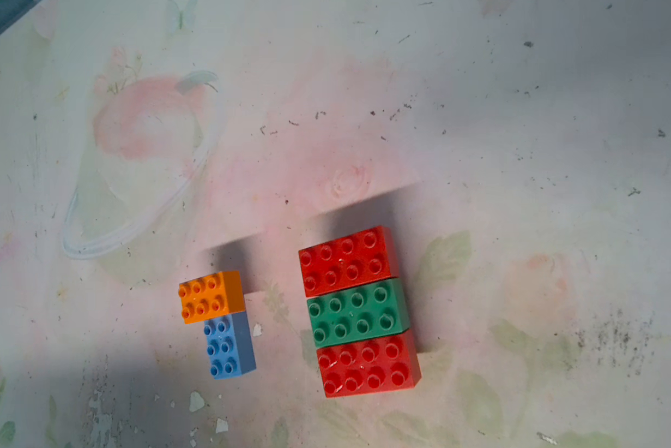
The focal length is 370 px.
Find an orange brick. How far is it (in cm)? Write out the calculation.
Position in the image: (212, 296)
Edges: (181, 304), (242, 289)
Size in pixels = √((242 - 181)² + (304 - 289)²) = 63 px
Physical size ≈ 5.2 cm
Distance from the camera = focal length × physical size / size in pixels = 370 × 5.2 / 63 = 30.5 cm
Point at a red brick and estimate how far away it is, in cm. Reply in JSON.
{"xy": [346, 262], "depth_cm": 24.5}
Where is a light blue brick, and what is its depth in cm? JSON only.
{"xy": [228, 345], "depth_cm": 30.4}
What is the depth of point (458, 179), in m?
0.251
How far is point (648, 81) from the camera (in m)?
0.209
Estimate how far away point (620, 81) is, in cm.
21.4
